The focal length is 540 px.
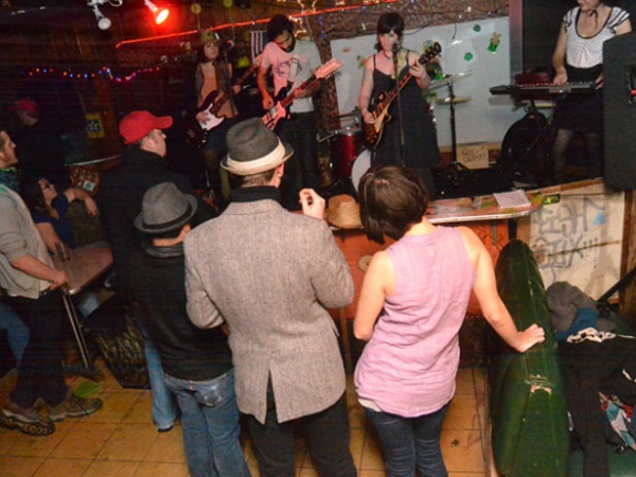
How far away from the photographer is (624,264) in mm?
3836

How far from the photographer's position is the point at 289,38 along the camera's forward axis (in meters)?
5.34

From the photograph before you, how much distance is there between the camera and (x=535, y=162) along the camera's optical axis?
5.70 metres

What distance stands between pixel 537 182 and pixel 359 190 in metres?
4.04

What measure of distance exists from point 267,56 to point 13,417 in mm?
3844

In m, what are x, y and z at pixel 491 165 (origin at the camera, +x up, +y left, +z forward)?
(0.89, -2.11, 6.62)

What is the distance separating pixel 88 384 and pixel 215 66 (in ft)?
11.4

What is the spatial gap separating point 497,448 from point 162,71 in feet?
22.4

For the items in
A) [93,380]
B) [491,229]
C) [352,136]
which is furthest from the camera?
[352,136]

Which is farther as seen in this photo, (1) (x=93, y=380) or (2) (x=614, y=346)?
(1) (x=93, y=380)

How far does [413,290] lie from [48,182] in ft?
10.4

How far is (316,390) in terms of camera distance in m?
2.02

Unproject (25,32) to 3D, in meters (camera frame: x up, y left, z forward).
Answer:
(2.48, 3.51, 6.52)

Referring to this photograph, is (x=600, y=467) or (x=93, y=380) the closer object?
(x=600, y=467)

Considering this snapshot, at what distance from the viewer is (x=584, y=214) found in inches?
146

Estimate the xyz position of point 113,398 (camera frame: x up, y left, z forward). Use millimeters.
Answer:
(-1102, 1410, 3752)

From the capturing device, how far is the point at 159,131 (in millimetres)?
3002

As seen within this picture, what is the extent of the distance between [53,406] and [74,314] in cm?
61

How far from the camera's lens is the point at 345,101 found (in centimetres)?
686

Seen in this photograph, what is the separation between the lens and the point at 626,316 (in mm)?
3635

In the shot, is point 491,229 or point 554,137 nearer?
point 491,229

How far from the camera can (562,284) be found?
10.2ft

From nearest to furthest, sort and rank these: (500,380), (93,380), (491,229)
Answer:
(500,380) < (491,229) < (93,380)
